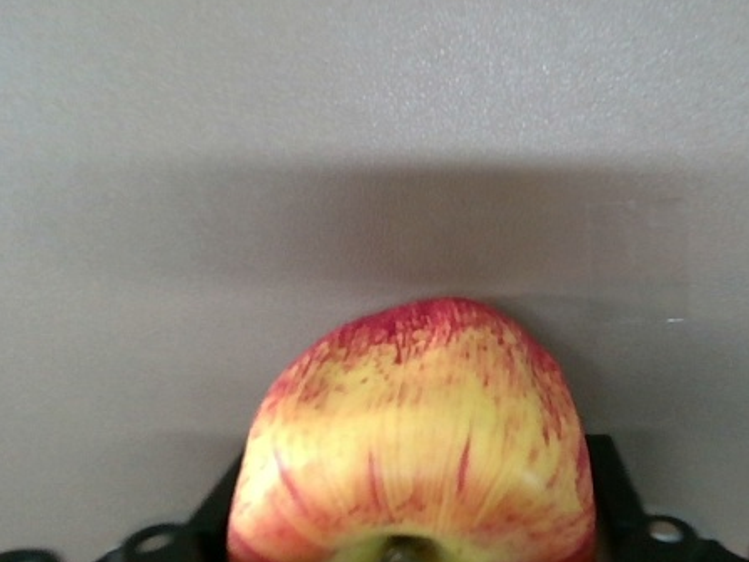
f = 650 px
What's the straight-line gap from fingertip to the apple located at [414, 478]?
Approximately 0.065 metres

